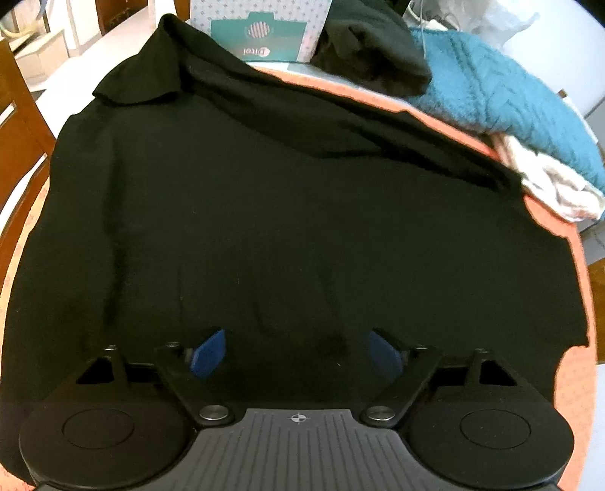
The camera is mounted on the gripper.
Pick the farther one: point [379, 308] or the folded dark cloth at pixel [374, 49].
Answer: folded dark cloth at pixel [374, 49]
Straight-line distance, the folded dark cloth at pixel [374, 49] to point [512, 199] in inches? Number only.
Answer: 9.8
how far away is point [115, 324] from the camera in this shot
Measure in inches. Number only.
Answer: 5.9
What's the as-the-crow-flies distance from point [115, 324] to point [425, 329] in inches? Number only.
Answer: 8.6
